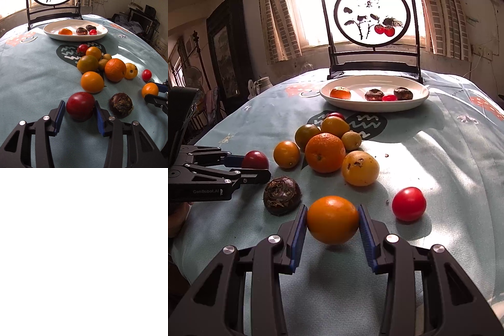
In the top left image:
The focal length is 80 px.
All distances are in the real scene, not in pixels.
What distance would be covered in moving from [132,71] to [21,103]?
228 mm

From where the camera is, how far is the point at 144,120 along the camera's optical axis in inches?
4.60

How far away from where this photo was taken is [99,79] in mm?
129

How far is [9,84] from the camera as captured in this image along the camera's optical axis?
5.00 inches

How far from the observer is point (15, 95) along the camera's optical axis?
118mm

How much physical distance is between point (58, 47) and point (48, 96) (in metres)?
0.15

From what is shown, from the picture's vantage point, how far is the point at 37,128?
0.06 metres

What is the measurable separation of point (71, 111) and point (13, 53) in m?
0.26

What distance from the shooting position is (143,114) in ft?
0.41

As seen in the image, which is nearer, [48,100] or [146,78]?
[48,100]

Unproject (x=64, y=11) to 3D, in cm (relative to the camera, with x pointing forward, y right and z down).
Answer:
(78.2, -24.9, -98.1)

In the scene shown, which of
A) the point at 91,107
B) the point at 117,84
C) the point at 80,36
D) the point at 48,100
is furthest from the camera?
the point at 80,36

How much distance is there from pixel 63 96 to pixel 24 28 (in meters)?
0.56

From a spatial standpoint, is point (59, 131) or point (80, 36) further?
point (80, 36)

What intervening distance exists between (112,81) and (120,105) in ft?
0.18

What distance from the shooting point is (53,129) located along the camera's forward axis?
2.51 inches

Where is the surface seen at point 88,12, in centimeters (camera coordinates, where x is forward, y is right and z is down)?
(87.6, 8.2, -105.3)

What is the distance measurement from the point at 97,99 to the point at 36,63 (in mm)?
157

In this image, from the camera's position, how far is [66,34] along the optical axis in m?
0.21

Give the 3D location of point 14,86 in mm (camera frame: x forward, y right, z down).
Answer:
(127, -142, 7)

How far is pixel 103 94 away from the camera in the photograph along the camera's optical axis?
0.14 m

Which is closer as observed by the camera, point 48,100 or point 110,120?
point 110,120

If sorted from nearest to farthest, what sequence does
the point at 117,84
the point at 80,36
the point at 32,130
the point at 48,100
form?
1. the point at 32,130
2. the point at 48,100
3. the point at 117,84
4. the point at 80,36
